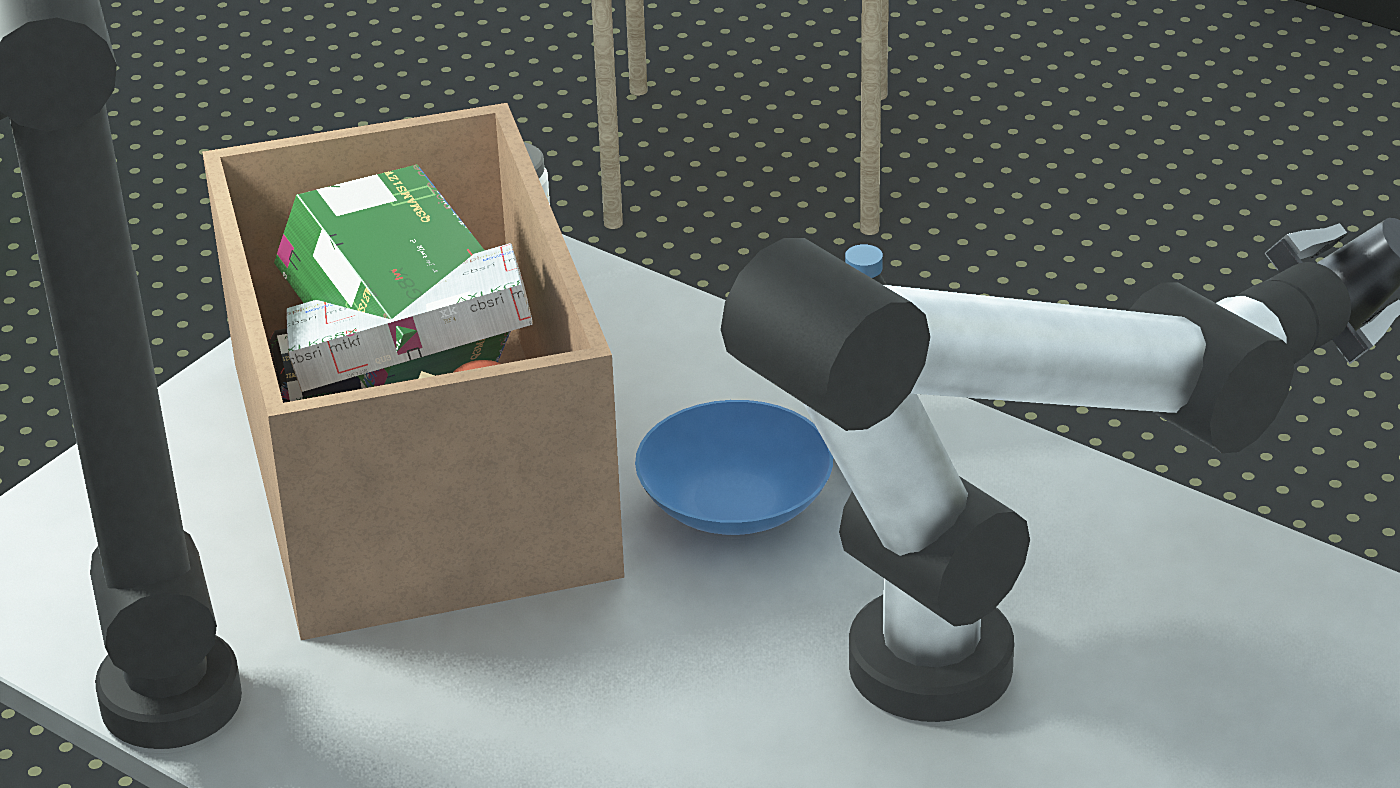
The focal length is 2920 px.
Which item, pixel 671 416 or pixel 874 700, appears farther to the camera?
pixel 671 416

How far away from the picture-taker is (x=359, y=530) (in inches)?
87.79

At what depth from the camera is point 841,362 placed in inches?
74.50

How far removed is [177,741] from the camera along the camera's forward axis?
2.177 metres

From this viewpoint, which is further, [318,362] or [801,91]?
[801,91]

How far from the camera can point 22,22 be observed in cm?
181.8

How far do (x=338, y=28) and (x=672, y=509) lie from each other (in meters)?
2.657

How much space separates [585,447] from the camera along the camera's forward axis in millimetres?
2240

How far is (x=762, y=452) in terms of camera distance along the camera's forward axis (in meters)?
2.432

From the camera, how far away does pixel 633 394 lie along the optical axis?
252.1cm

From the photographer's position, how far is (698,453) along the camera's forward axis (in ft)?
7.975

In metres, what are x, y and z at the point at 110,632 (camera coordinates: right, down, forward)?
(-0.426, 0.172, 2.111)

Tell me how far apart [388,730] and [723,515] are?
350 millimetres

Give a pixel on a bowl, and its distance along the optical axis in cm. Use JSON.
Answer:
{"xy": [733, 465], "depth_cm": 243.1}

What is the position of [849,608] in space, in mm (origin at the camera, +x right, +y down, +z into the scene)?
(117, 168, 2291)

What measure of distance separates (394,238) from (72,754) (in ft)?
4.440

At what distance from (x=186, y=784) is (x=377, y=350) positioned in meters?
0.366

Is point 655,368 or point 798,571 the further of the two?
point 655,368
